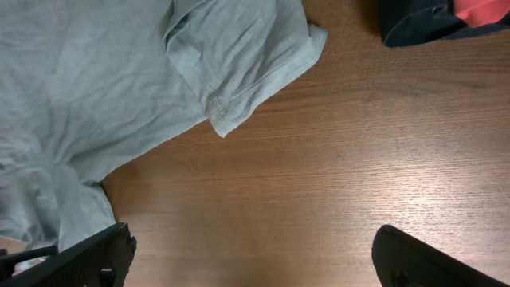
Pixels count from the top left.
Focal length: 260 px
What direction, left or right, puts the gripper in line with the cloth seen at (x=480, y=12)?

right

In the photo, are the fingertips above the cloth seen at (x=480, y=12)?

no

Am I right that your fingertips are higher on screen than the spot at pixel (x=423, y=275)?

yes

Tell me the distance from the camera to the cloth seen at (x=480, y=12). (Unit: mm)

178mm

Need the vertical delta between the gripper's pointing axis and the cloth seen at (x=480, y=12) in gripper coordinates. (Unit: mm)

up: 80mm

